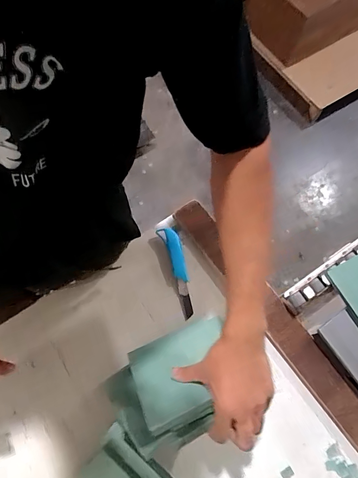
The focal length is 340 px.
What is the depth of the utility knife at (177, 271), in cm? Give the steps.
Opposite edges: (164, 227), (193, 315)
Actual span parallel to the image plane: about 19.5 cm
Span in pixels = sqrt((193 - 164)^2 + (315 - 227)^2) = 93 px
Distance = focal length * actual span / span in pixels = 340 * 19.5 / 93 = 71.3 cm
